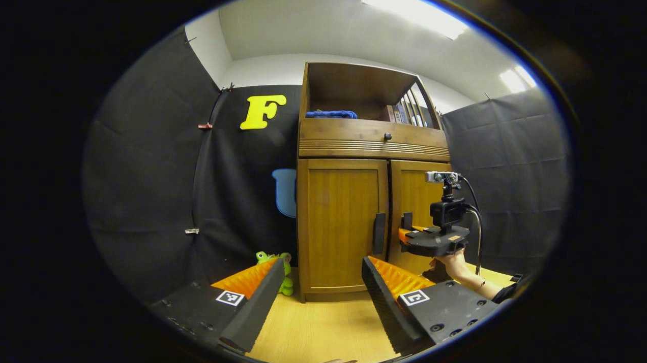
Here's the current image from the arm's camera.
**Give me the depth of the books at 403,113. Round it.**
approx. 80 centimeters

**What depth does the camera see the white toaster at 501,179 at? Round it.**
not visible

